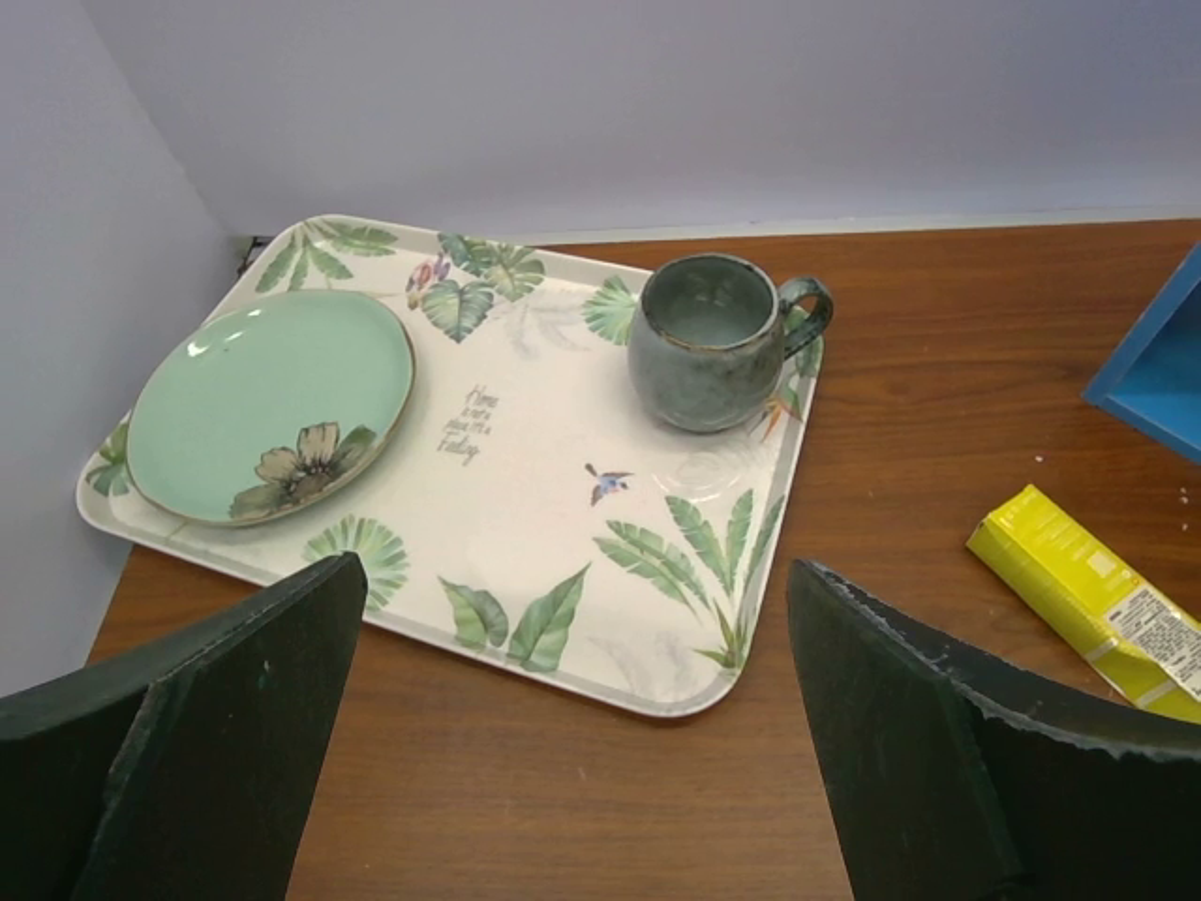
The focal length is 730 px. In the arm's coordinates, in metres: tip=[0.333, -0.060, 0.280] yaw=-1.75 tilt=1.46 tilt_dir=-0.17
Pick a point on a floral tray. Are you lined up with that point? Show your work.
Floral tray: pixel (569, 543)
Going straight down, the gripper lands at: (633, 809)
Offset right in the image ~ -0.035 m
Offset up in the image ~ 0.146 m
Image right, in the arm's axes = (cos(yaw), sin(yaw)) = (cos(-1.75), sin(-1.75)) = (-0.178, -0.984)
Image up, in the arm's axes = (-sin(yaw), cos(yaw)) = (0.984, -0.178)
Move = offset right * image right + offset up * image up = -0.035 * (-0.178, -0.984) + 0.146 * (0.984, -0.178) = (0.150, 0.008) m
Target = tip + move = (0.333, -0.060) + (0.150, 0.008) = (0.483, -0.052) m
Length of the move = sqrt(0.150**2 + 0.008**2) = 0.150 m
Lined up (within 0.02 m)? 0.150 >= 0.02, so no
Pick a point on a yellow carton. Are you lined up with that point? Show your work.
Yellow carton: pixel (1108, 610)
Going straight down, the gripper lands at: (633, 809)
Offset right in the image ~ 0.247 m
Offset up in the image ~ 0.082 m
Image right, in the arm's axes = (cos(yaw), sin(yaw)) = (cos(-1.75), sin(-1.75)) = (-0.178, -0.984)
Image up, in the arm's axes = (-sin(yaw), cos(yaw)) = (0.984, -0.178)
Move = offset right * image right + offset up * image up = 0.247 * (-0.178, -0.984) + 0.082 * (0.984, -0.178) = (0.037, -0.258) m
Target = tip + move = (0.333, -0.060) + (0.037, -0.258) = (0.370, -0.318) m
Length of the move = sqrt(0.037**2 + (-0.258)**2) = 0.261 m
Lined up (within 0.02 m)? 0.261 >= 0.02, so no
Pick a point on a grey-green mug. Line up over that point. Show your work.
Grey-green mug: pixel (732, 351)
Going straight down, the gripper lands at: (633, 809)
Offset right in the image ~ 0.065 m
Offset up in the image ~ 0.214 m
Image right, in the arm's axes = (cos(yaw), sin(yaw)) = (cos(-1.75), sin(-1.75)) = (-0.178, -0.984)
Image up, in the arm's axes = (-sin(yaw), cos(yaw)) = (0.984, -0.178)
Move = offset right * image right + offset up * image up = 0.065 * (-0.178, -0.984) + 0.214 * (0.984, -0.178) = (0.199, -0.102) m
Target = tip + move = (0.333, -0.060) + (0.199, -0.102) = (0.532, -0.162) m
Length of the move = sqrt(0.199**2 + (-0.102)**2) = 0.224 m
Lined up to begin with (within 0.02 m)? 0.224 >= 0.02, so no
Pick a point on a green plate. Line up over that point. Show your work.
Green plate: pixel (282, 398)
Going straight down, the gripper lands at: (633, 809)
Offset right in the image ~ -0.236 m
Offset up in the image ~ 0.260 m
Image right, in the arm's axes = (cos(yaw), sin(yaw)) = (cos(-1.75), sin(-1.75)) = (-0.178, -0.984)
Image up, in the arm's axes = (-sin(yaw), cos(yaw)) = (0.984, -0.178)
Move = offset right * image right + offset up * image up = -0.236 * (-0.178, -0.984) + 0.260 * (0.984, -0.178) = (0.298, 0.186) m
Target = tip + move = (0.333, -0.060) + (0.298, 0.186) = (0.631, 0.126) m
Length of the move = sqrt(0.298**2 + 0.186**2) = 0.351 m
Lined up to begin with (within 0.02 m)? 0.351 >= 0.02, so no
